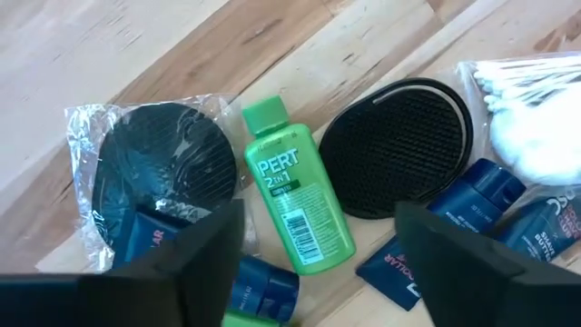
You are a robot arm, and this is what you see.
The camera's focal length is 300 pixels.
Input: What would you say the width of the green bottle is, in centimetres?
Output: I'd estimate 3.6 centimeters.
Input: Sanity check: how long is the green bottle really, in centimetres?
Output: Approximately 9.6 centimeters.
